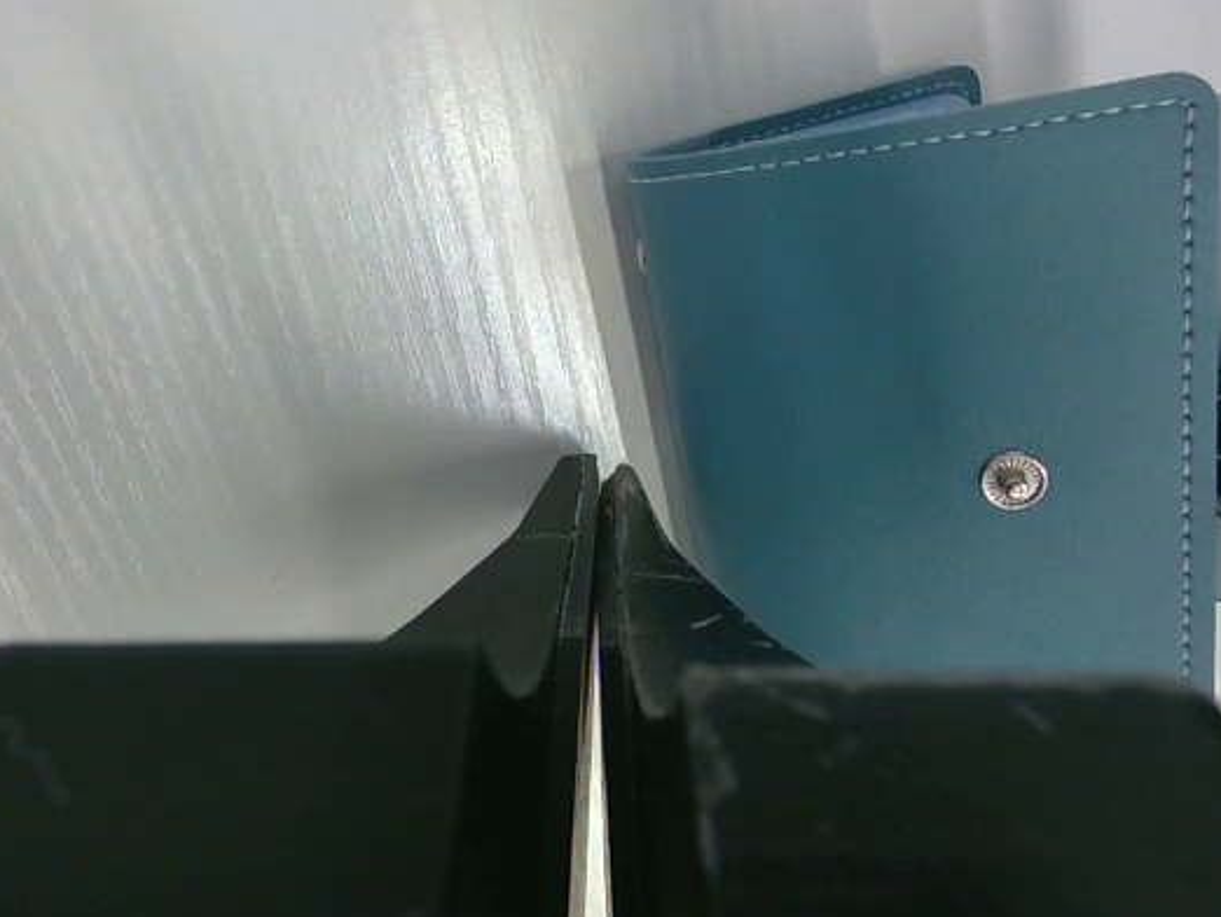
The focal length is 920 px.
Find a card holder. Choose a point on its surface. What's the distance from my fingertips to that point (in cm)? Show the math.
Where the fingertips would meet: pixel (593, 489), depth ≈ 14.9 cm
Card holder: pixel (932, 300), depth ≈ 12.2 cm
Ahead = object depth − fingertip depth = 12.2 − 14.9 = -2.7 cm
Right of the fingertips ≈ 4.5 cm
Down from the fingertips ≈ -2.9 cm
Distance = √(ahead² + right² + down²) = √((-2.7)² + 4.5² + (-2.9)²) = 6.0 cm
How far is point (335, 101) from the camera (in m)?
0.124
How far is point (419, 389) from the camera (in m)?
0.136
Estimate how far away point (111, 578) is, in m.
0.122
